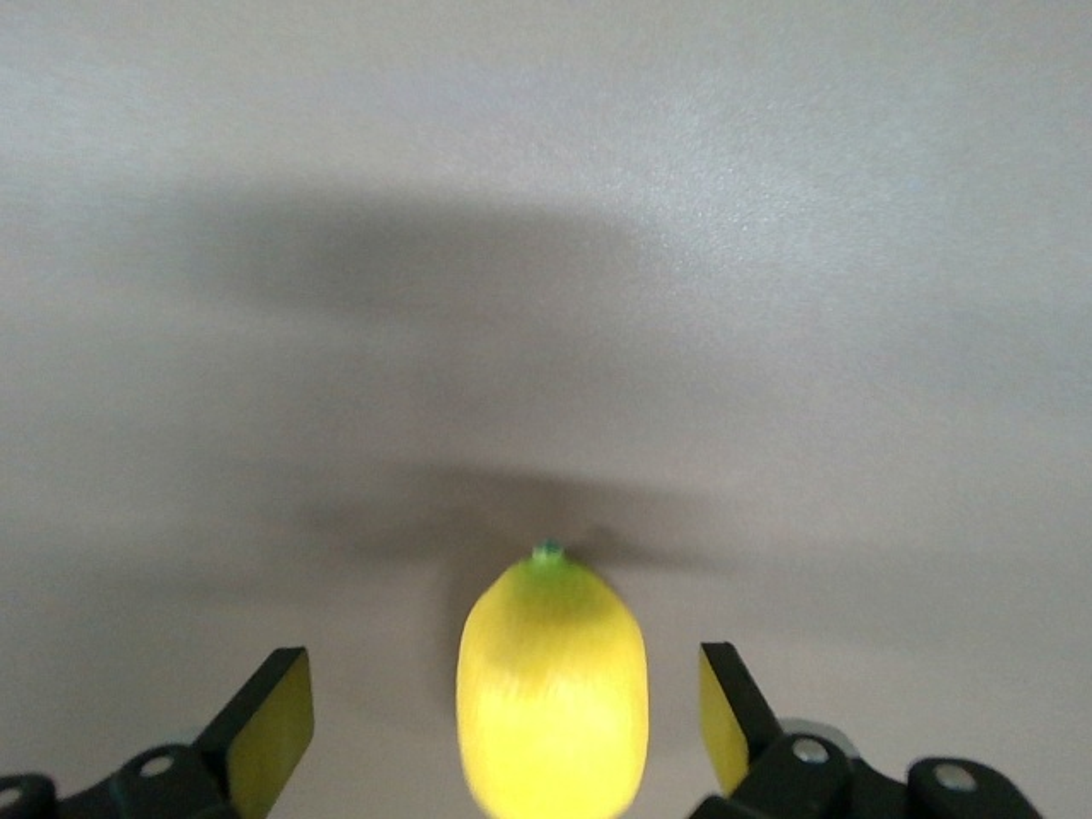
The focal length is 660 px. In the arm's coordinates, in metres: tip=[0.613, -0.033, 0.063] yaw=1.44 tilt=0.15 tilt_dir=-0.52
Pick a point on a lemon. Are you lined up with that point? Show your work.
Lemon: pixel (551, 695)
Going straight down, the gripper lands at: (518, 586)
Gap right in the image ≈ 0.011 m
Gap up in the image ≈ -0.020 m
Image right, in the arm's axes = (cos(yaw), sin(yaw)) = (cos(1.44), sin(1.44)) = (0.130, 0.991)
Image up, in the arm's axes = (-sin(yaw), cos(yaw)) = (-0.991, 0.130)
Move = gap right × image right + gap up × image up = 0.011 × (0.130, 0.991) + (-0.020) × (-0.991, 0.130) = (0.021, 0.008) m
Goal = tip + move = (0.613, -0.033) + (0.021, 0.008) = (0.634, -0.025) m
Length of the move = √(0.021² + 0.008²) = 0.022 m
Lined up (within 0.02 m)? 0.022 ≥ 0.02, so no
